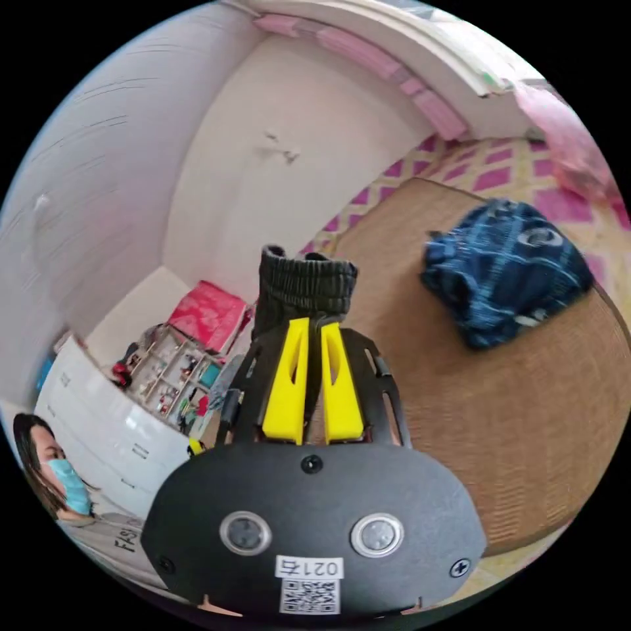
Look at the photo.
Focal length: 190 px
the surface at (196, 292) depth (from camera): 9 feet
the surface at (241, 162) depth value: 5 feet
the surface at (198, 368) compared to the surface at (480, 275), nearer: The surface at (480, 275)
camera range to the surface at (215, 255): 8 feet
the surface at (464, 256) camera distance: 1 foot
